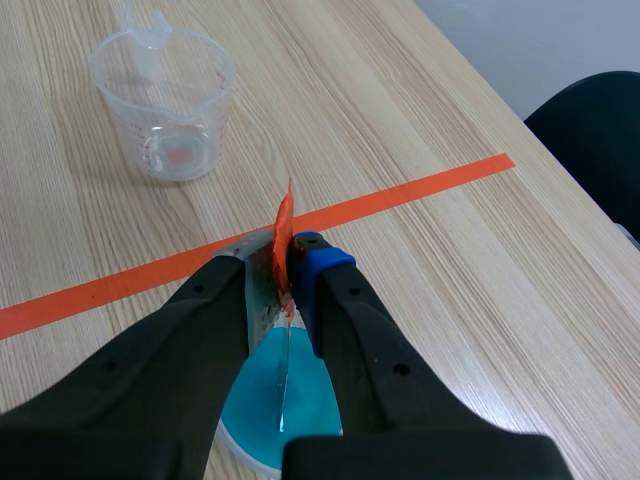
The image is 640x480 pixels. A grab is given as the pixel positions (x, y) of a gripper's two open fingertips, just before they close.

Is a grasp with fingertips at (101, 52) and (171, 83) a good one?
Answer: Yes

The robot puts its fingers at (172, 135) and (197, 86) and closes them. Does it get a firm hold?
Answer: No

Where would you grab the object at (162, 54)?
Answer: [[189, 111], [256, 131]]

